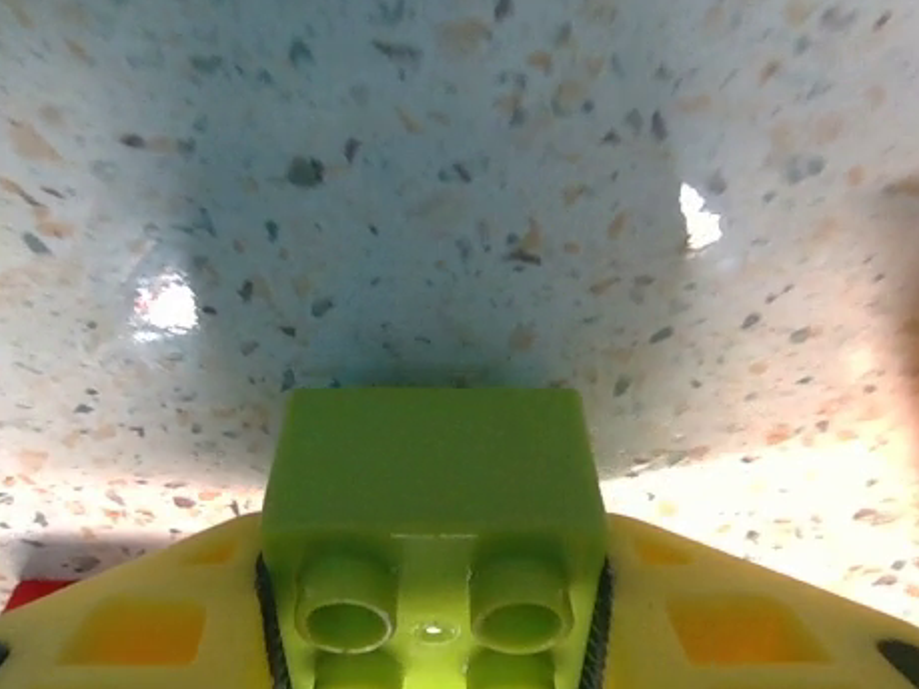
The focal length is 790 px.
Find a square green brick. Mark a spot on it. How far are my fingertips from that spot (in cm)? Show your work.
Where the fingertips would meet: at (437, 559), depth ~ 9.3 cm
Square green brick: at (433, 519), depth ~ 7.3 cm
Ahead = object depth - fingertip depth = 7.3 - 9.3 = -2.0 cm
Right of the fingertips ~ -0.1 cm
Down from the fingertips ~ -1.1 cm
Straight-line distance = sqrt(ahead**2 + right**2 + down**2) = sqrt((-2.0)**2 + (-0.1)**2 + (-1.1)**2) = 2.3 cm
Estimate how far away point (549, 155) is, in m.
0.078
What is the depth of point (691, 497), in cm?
10.3
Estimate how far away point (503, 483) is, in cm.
7.7
